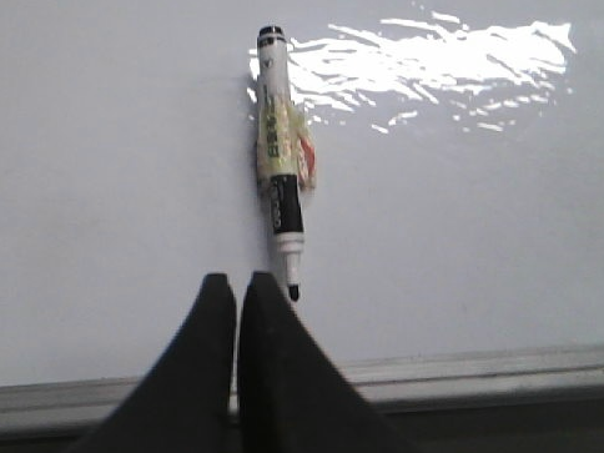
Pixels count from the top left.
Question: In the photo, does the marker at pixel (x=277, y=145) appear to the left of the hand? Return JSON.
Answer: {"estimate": false}

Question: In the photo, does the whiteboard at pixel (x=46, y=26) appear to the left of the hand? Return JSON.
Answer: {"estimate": true}

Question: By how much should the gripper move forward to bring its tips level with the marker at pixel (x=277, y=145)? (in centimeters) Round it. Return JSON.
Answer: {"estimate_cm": 18}

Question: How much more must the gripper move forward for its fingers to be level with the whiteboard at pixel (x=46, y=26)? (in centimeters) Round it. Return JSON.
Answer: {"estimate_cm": 26}

